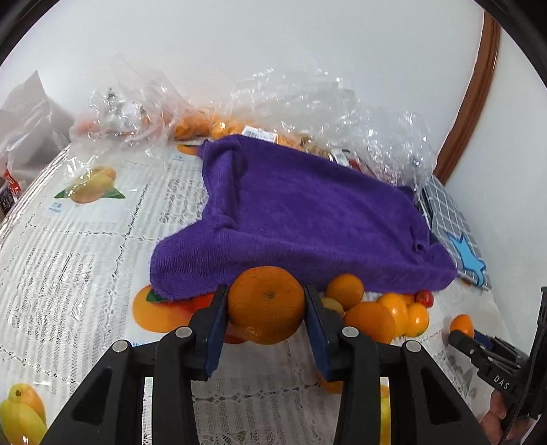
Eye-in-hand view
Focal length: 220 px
depth from camera for the point at (306, 311)
Answer: 4.0 inches.
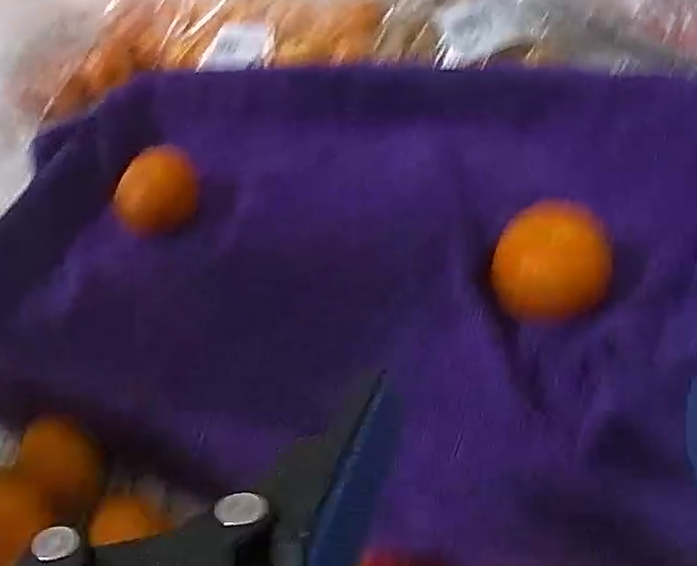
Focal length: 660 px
depth from camera for the point at (408, 264)
Answer: 9.9 inches.
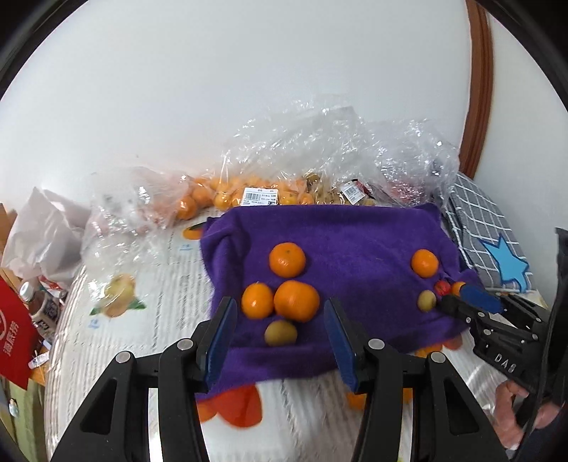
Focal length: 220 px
depth from camera for the point at (178, 235)
Answer: 12.0 inches.
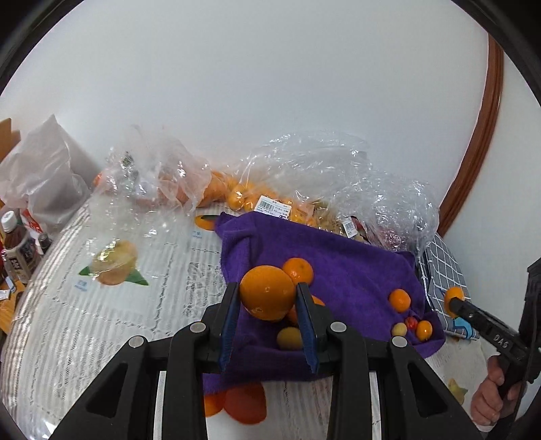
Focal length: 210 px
depth from camera for the point at (116, 115)
Answer: 11.7 inches.
